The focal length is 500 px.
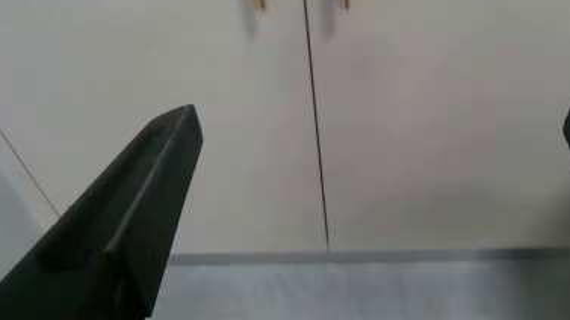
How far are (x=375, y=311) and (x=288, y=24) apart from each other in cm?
50.2

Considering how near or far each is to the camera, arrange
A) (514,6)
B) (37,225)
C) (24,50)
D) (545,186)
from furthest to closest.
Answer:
1. (37,225)
2. (545,186)
3. (24,50)
4. (514,6)

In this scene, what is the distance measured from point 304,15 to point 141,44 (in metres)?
0.172

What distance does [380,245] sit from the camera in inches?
29.90

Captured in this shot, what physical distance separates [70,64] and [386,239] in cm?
48.1

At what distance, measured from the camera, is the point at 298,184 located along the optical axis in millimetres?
668

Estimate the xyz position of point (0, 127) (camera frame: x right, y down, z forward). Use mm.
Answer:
(-330, -39, 624)

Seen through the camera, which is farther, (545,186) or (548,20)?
(545,186)

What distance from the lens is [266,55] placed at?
1.720ft

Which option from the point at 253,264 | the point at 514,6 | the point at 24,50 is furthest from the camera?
the point at 253,264

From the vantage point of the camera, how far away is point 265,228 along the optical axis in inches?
29.11

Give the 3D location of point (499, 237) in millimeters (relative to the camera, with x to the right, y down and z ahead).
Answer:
(327, 119, 726)

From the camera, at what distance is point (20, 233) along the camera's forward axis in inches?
28.18

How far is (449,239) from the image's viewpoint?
2.419 ft

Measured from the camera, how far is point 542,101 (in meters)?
0.543

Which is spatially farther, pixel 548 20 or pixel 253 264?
pixel 253 264

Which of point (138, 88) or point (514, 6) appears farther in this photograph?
point (138, 88)

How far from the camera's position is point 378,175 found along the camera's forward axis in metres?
0.648

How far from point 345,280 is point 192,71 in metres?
0.463

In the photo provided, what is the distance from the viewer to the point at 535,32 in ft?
1.573

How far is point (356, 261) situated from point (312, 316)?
0.119 m

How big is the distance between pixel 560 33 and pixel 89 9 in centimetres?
47.4

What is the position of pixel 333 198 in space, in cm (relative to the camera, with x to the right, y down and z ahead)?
(6.8, 5.3, 68.6)
